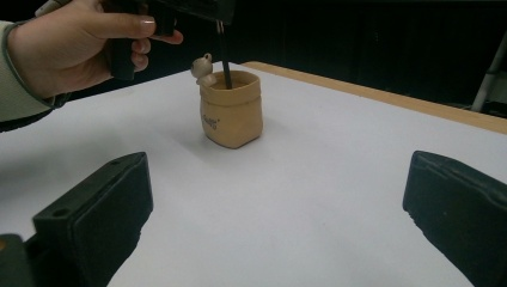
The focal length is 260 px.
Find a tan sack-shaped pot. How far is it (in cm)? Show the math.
Pixel: (233, 117)
Edges: (200, 111), (261, 107)
Size in pixels = √((261 − 200)² + (111 − 107)²) = 61 px
True size ≈ 7.7 cm
Depth = focal length × true size ÷ size in pixels = 260 × 7.7 ÷ 61 = 32.8 cm
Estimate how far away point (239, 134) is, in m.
0.316
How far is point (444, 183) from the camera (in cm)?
7.1
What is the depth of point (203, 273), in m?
0.187
